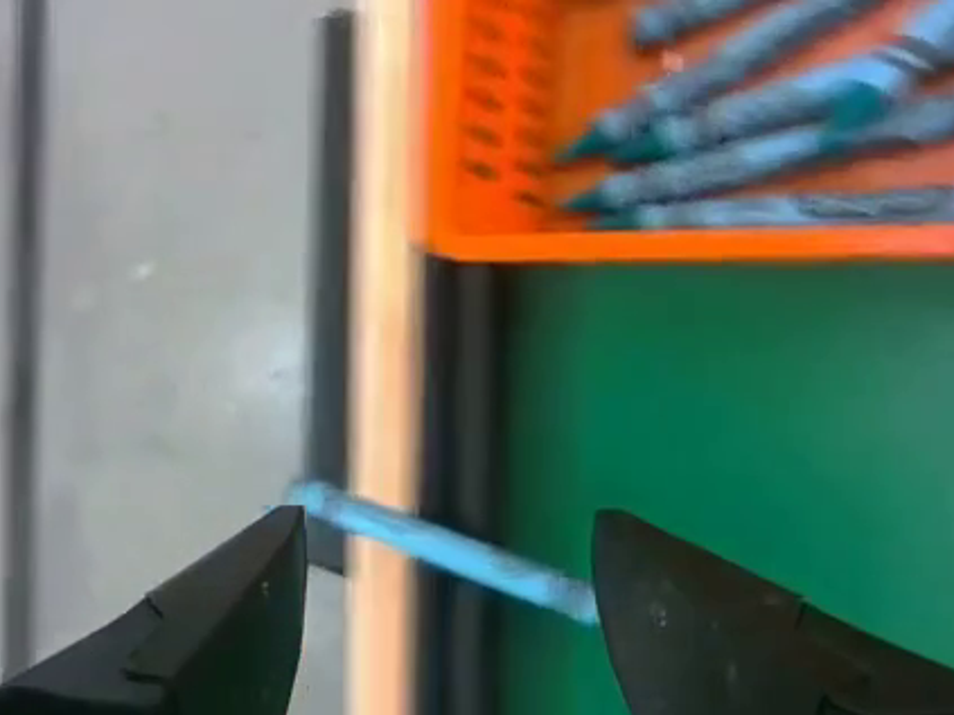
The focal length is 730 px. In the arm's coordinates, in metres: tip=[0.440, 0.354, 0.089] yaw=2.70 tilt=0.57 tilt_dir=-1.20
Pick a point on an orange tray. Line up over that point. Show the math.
Orange tray: at (531, 59)
Spot straight below the gripper: (565, 496)
Error right in the picture: about 0.000 m
Error up in the picture: about 0.102 m
Picture right, in the arm's axes = (cos(yaw), sin(yaw)) = (cos(2.70), sin(2.70)) = (-0.904, 0.427)
Picture up, in the arm's axes = (-sin(yaw), cos(yaw)) = (-0.427, -0.904)
Move = error right * picture right + error up * picture up = 0.000 * (-0.904, 0.427) + 0.102 * (-0.427, -0.904) = (-0.044, -0.092) m
Target = tip + move = (0.440, 0.354) + (-0.044, -0.092) = (0.396, 0.262) m
Distance to move = sqrt((-0.044)^2 + (-0.092)^2) = 0.102 m
Lined up to begin with (within 0.02 m)? 0.102 >= 0.02, so no
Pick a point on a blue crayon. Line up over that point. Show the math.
Blue crayon: at (501, 571)
Spot straight below the gripper: (565, 496)
Error right in the picture: about -0.009 m
Error up in the picture: about -0.015 m
Picture right, in the arm's axes = (cos(yaw), sin(yaw)) = (cos(2.70), sin(2.70)) = (-0.904, 0.427)
Picture up, in the arm's axes = (-sin(yaw), cos(yaw)) = (-0.427, -0.904)
Move = error right * picture right + error up * picture up = -0.009 * (-0.904, 0.427) + (-0.015) * (-0.427, -0.904) = (0.015, 0.010) m
Target = tip + move = (0.440, 0.354) + (0.015, 0.010) = (0.455, 0.364) m
Distance to move = sqrt(0.015^2 + 0.010^2) = 0.018 m
Lined up to begin with (within 0.02 m)? 0.018 < 0.02, so yes
